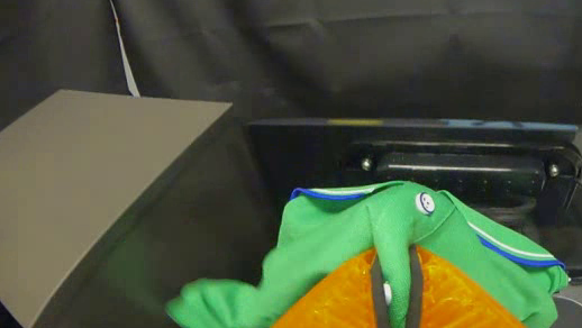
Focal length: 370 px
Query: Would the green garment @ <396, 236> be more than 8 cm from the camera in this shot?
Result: yes
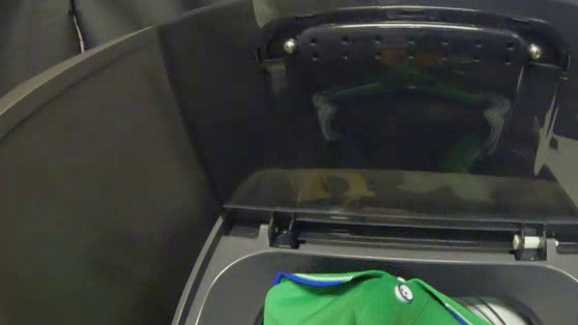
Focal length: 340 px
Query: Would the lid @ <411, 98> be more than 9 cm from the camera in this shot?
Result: yes
